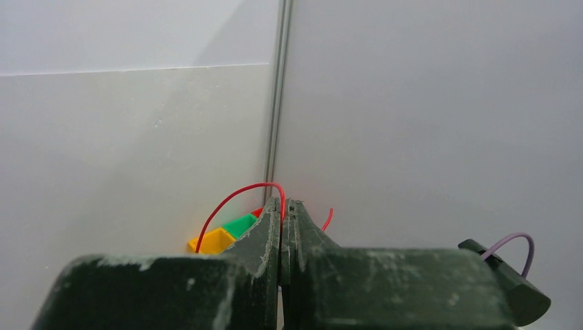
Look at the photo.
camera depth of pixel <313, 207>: 1.10 m
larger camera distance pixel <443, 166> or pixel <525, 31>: pixel <443, 166>
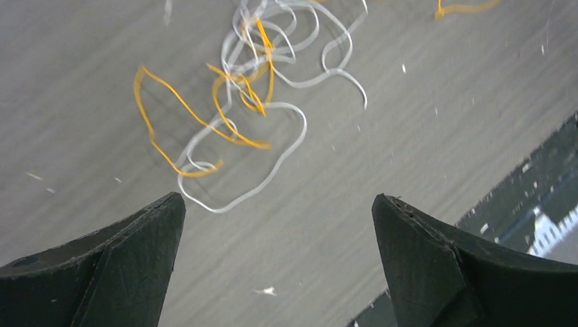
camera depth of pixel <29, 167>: 0.28 m
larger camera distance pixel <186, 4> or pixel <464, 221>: pixel <464, 221>
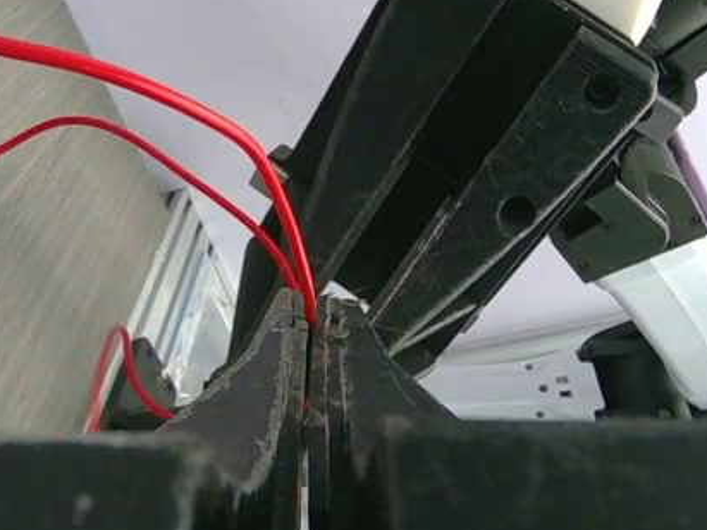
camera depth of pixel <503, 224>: 0.17 m
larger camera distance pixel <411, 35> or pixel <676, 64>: pixel <676, 64>
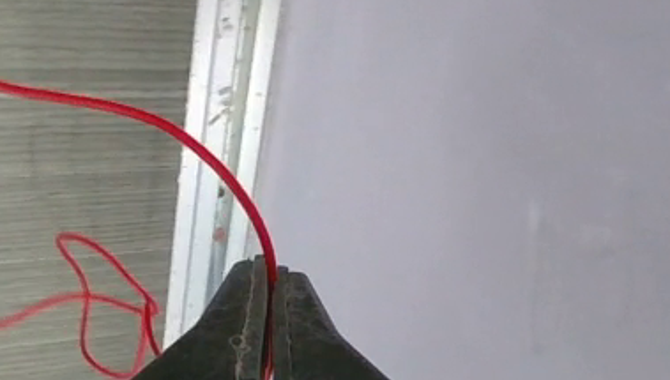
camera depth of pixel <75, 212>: 0.29 m
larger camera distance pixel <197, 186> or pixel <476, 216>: pixel <197, 186>
